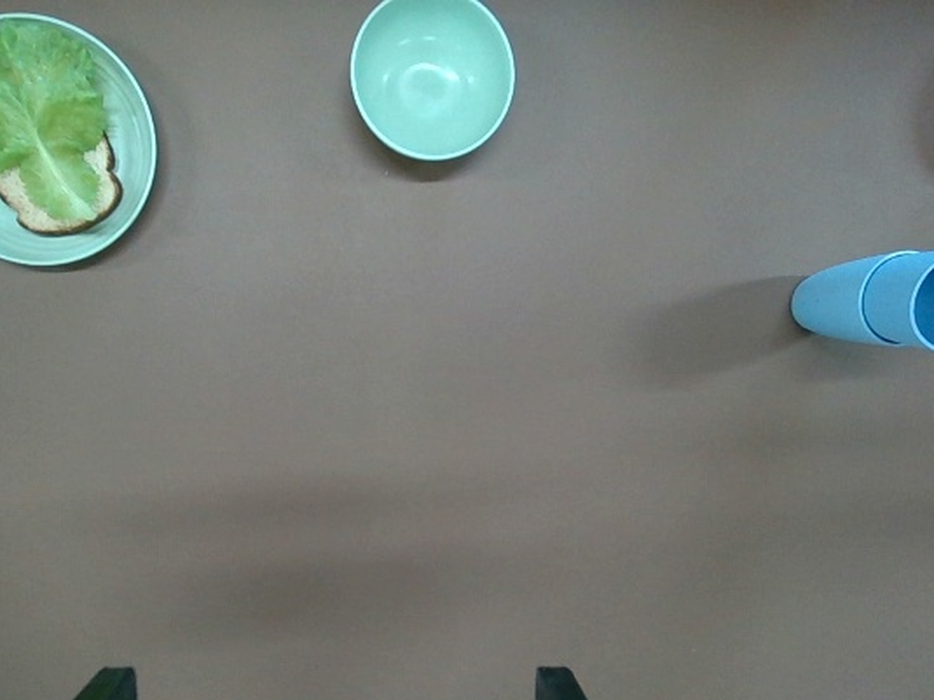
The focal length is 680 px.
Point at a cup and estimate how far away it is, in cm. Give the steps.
Pixel: (826, 304)
Endpoints: (842, 337), (855, 261)
Size in pixels = sqrt((855 - 842)^2 + (337 - 261)^2) = 77 px
True size: about 6.6 cm
Depth = focal length * true size / size in pixels = 680 * 6.6 / 77 = 58.3 cm
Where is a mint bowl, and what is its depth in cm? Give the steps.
Pixel: (432, 60)
Endpoints: (351, 80), (514, 80)
Size in pixels = 514 - 351 = 163 px
True size: about 13.5 cm
Depth = focal length * true size / size in pixels = 680 * 13.5 / 163 = 56.3 cm
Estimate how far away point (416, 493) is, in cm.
65.3
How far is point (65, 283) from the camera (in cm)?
59.9
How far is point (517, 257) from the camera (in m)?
0.63
